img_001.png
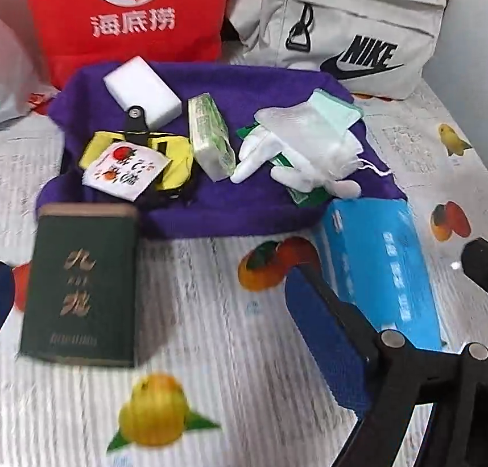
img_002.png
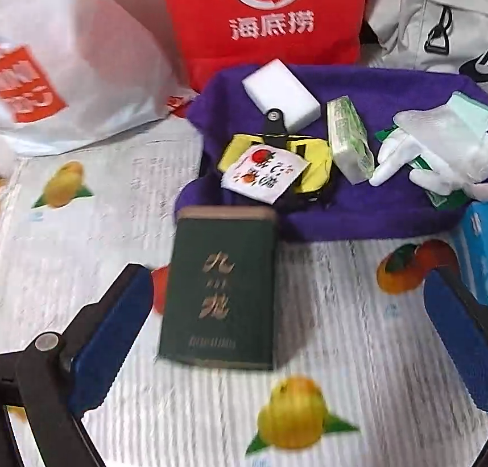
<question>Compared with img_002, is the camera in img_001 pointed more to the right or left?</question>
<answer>right</answer>
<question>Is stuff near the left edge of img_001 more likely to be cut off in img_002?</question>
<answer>no</answer>
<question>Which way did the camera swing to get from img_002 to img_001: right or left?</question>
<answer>right</answer>
